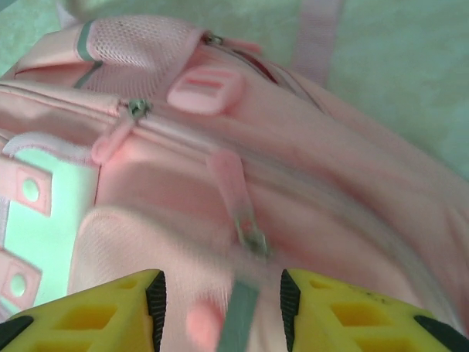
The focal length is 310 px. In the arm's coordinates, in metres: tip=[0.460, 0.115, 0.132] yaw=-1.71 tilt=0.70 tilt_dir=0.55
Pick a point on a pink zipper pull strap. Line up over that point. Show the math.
Pink zipper pull strap: pixel (106, 146)
Going straight down, the gripper lands at: (264, 260)
Gap right in the image ≈ -0.080 m
Gap up in the image ≈ 0.051 m
Image right, in the arm's axes = (cos(yaw), sin(yaw)) = (cos(-1.71), sin(-1.71)) = (-0.139, -0.990)
Image up, in the arm's axes = (-sin(yaw), cos(yaw)) = (0.990, -0.139)
Move = gap right × image right + gap up × image up = -0.080 × (-0.139, -0.990) + 0.051 × (0.990, -0.139) = (0.062, 0.072) m
Goal = tip + move = (0.460, 0.115) + (0.062, 0.072) = (0.522, 0.187) m
Distance to move = √(0.062² + 0.072²) = 0.095 m
Lined up to begin with (within 0.02 m)? 0.095 ≥ 0.02, so no
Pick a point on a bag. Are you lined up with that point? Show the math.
Bag: pixel (143, 142)
Going straight down, the gripper lands at: (264, 260)
Gap right in the image ≈ -0.061 m
Gap up in the image ≈ 0.053 m
Image right, in the arm's axes = (cos(yaw), sin(yaw)) = (cos(-1.71), sin(-1.71)) = (-0.139, -0.990)
Image up, in the arm's axes = (-sin(yaw), cos(yaw)) = (0.990, -0.139)
Move = gap right × image right + gap up × image up = -0.061 × (-0.139, -0.990) + 0.053 × (0.990, -0.139) = (0.061, 0.053) m
Goal = tip + move = (0.460, 0.115) + (0.061, 0.053) = (0.521, 0.168) m
Distance to move = √(0.061² + 0.053²) = 0.081 m
Lined up (within 0.02 m)? 0.081 ≥ 0.02, so no
